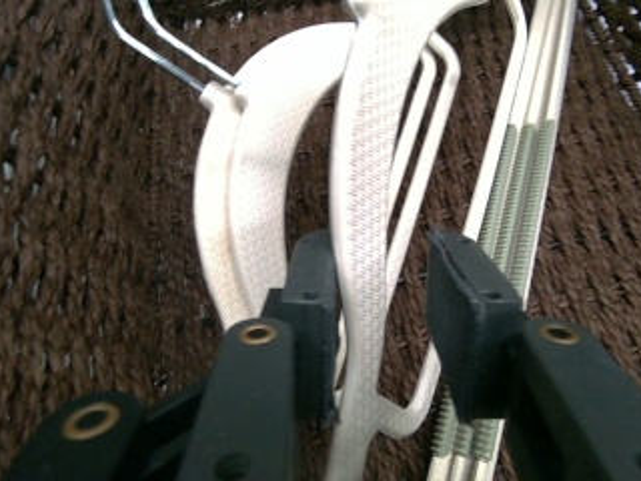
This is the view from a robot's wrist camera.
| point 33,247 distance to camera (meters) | 0.111 |
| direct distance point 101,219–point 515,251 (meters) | 0.168 |
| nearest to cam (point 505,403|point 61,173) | point 505,403 |
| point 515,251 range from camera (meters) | 0.191 |
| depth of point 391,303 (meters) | 0.189 |
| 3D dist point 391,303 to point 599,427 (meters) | 0.139 |
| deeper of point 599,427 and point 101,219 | point 101,219 |
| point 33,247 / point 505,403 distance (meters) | 0.114 |
